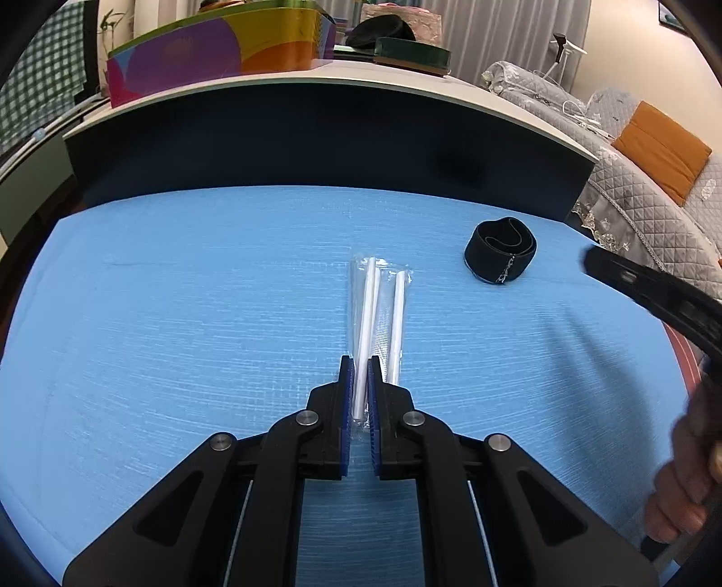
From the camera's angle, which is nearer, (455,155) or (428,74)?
(455,155)

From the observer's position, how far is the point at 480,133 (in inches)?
7.10

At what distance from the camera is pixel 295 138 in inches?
7.44

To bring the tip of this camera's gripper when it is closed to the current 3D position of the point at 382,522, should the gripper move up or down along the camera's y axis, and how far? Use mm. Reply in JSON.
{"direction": "down", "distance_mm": 58}

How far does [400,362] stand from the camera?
0.13m

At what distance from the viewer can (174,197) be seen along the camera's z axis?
0.665 ft

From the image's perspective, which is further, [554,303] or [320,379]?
[554,303]

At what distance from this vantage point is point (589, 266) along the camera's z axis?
0.398 ft

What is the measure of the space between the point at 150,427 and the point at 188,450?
24mm

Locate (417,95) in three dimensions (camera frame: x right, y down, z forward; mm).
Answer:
(41, -145, 161)

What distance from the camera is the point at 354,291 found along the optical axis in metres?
0.15

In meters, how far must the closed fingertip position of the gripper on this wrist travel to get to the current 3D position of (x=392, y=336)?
0.02

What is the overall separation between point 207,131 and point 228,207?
2.81 inches

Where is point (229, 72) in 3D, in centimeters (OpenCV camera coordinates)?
(-11.5, -19.3, 16.3)

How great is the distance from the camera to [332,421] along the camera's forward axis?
73 millimetres

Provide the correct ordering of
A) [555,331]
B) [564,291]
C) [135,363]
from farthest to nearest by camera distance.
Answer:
[564,291], [555,331], [135,363]

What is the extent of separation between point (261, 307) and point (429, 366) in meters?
0.09

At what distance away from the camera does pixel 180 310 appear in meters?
0.14

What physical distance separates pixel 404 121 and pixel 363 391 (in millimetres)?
186

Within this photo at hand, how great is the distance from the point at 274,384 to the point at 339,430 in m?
0.06

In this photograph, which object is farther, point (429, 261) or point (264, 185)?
point (264, 185)

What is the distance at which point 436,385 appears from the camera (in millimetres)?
127

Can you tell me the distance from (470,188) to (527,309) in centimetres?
12.0

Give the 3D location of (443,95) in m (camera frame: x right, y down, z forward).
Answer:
(0.061, -0.148, 0.161)

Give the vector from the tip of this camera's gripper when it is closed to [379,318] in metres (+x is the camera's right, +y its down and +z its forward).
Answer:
(0.009, -0.023, 0.012)

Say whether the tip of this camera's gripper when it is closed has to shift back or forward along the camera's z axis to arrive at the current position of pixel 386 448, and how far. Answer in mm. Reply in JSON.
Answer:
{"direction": "back", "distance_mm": 67}

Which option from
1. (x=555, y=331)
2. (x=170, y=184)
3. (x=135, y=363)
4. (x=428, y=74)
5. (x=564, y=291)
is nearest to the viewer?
(x=135, y=363)
